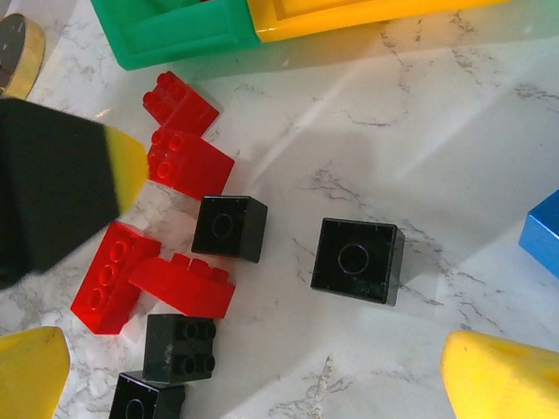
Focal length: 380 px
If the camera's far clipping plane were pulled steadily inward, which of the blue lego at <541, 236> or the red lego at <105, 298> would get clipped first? the red lego
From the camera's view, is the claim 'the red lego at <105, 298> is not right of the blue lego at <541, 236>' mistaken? no
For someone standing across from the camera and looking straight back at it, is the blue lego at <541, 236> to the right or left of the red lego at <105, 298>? left
